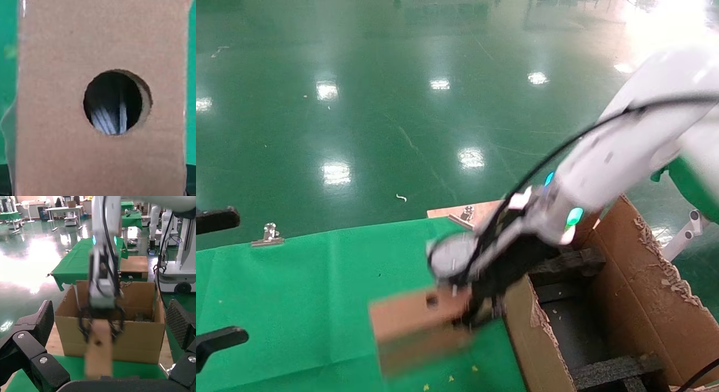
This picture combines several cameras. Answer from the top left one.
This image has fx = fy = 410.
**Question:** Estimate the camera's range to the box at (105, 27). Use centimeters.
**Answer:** It's roughly 11.8 centimeters from the lens.

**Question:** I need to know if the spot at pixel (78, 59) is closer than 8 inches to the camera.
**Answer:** yes

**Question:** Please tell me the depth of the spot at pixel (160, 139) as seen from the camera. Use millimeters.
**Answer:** The camera is 117 millimeters from the spot at pixel (160, 139).

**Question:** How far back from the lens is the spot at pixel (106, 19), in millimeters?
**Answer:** That's 118 millimeters.

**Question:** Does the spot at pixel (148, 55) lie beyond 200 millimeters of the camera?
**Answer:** no

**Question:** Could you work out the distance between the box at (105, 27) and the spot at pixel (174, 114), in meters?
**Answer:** 0.032 meters or so.

